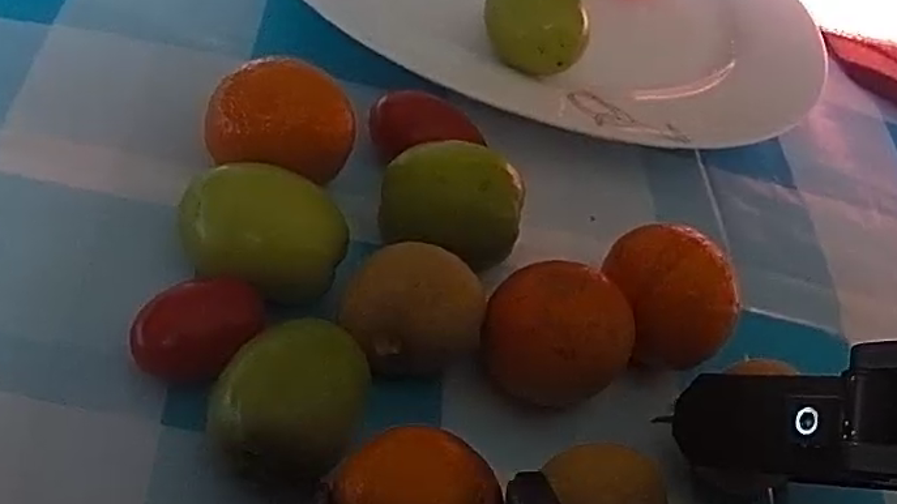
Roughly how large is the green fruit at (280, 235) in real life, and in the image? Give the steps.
Actual size ≈ 3.6 cm
Edge pixels: (179, 203), (343, 256)
Size in the image = √((343 − 179)² + (256 − 203)²) = 172 px
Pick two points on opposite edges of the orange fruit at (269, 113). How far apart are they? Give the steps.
Actual size ≈ 3.4 cm
Edge pixels: (210, 102), (356, 130)
Size in the image = √((356 − 210)² + (130 − 102)²) = 149 px
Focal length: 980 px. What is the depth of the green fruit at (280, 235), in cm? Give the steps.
Distance = focal length × actual size ÷ size in the image = 980 × 3.6 ÷ 172 = 20.5 cm
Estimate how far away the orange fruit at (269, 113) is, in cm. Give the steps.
Distance = focal length × actual size ÷ size in the image = 980 × 3.4 ÷ 149 = 22.4 cm
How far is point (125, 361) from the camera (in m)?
0.189
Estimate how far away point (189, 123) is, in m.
0.237
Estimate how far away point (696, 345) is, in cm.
20.8
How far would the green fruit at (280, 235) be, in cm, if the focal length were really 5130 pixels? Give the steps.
Distance = focal length × actual size ÷ size in the image = 5130 × 3.6 ÷ 172 = 107.4 cm
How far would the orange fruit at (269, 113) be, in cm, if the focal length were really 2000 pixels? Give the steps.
Distance = focal length × actual size ÷ size in the image = 2000 × 3.4 ÷ 149 = 45.6 cm
